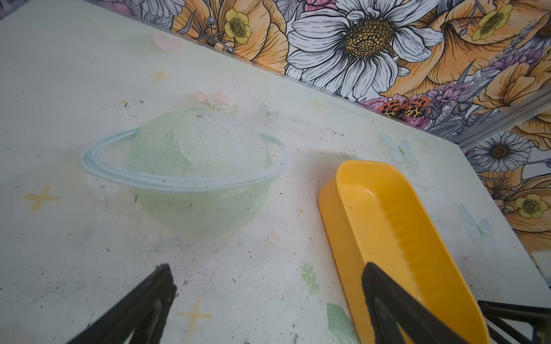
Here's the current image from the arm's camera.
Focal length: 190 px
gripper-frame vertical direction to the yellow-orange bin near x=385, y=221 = down
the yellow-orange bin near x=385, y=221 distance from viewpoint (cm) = 35.4
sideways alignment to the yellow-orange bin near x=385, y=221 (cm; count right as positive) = 21.5
